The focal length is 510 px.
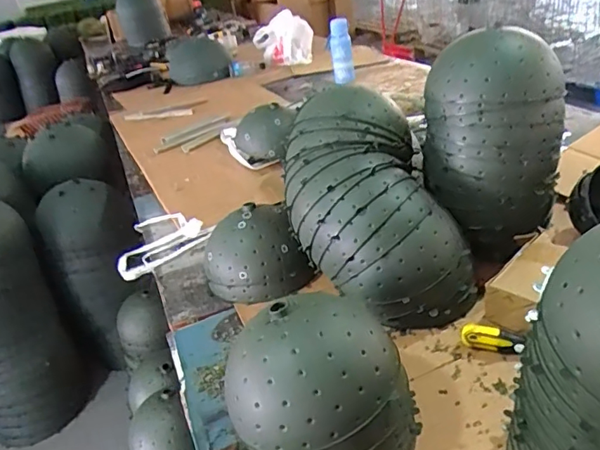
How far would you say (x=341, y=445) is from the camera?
517 millimetres

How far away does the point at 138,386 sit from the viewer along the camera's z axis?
1389 mm

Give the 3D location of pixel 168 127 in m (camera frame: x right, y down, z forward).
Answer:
(-0.545, -0.406, 2.120)

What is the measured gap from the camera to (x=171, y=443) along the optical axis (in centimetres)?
104.8

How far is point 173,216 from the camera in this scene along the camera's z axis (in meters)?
1.240

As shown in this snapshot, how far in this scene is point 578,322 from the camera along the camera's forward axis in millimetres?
391

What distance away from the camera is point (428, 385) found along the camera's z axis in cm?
68.1

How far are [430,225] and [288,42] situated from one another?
1.862 meters

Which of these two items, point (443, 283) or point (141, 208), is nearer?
point (443, 283)

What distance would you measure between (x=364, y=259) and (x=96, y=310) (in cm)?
142.0

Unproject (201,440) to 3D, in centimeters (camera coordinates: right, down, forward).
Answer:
(-12.8, 28.1, 66.6)

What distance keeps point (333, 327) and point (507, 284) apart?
0.323 m

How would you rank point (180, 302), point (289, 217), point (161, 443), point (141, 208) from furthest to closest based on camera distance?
point (141, 208) > point (161, 443) > point (180, 302) > point (289, 217)

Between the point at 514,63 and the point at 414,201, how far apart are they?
238 millimetres

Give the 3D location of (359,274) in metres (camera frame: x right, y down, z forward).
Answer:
(0.086, 0.073, 0.746)

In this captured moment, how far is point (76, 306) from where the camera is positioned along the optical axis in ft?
6.033

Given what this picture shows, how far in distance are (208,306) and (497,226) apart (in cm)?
50.8

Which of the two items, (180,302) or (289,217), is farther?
(180,302)

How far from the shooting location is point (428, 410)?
0.647 metres

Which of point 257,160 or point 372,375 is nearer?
point 372,375

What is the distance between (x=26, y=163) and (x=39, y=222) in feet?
2.232

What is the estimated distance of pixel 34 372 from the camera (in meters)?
1.663

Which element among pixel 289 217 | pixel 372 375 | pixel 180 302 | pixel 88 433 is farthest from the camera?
pixel 88 433
